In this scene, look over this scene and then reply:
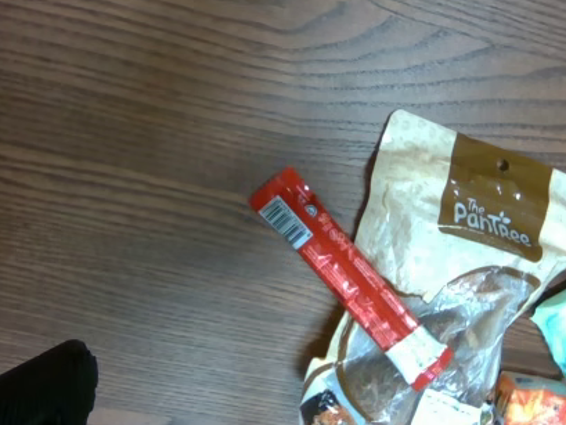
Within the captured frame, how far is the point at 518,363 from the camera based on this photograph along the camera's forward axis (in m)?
0.30

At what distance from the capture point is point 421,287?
0.874 feet

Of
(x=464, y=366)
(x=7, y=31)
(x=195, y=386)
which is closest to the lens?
(x=7, y=31)

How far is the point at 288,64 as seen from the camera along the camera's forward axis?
256mm

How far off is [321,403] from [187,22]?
23.7cm

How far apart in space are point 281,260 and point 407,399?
11.6 cm

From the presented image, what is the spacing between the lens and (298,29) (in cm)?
25.2

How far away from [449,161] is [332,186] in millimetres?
71

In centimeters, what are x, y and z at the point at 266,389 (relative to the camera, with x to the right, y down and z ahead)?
(-1.0, 11.9, 30.6)

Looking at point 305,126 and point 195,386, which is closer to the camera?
point 305,126

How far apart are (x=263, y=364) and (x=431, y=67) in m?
0.22

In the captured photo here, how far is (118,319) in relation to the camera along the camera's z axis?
11.50 inches

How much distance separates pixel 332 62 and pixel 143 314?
0.19m

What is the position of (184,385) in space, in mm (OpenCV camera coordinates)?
(-64, 114, 305)

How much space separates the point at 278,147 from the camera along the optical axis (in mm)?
267

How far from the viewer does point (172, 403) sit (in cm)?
30.8

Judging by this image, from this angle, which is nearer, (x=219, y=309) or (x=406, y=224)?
(x=406, y=224)

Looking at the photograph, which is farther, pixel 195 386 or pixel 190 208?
pixel 195 386

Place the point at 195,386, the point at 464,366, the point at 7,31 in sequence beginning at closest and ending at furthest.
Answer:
the point at 7,31
the point at 464,366
the point at 195,386

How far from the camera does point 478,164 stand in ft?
0.86

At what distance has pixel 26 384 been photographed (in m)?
0.07

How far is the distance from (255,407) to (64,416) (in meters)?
0.25

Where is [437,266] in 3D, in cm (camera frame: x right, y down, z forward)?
(9.3, 3.2, 26.0)
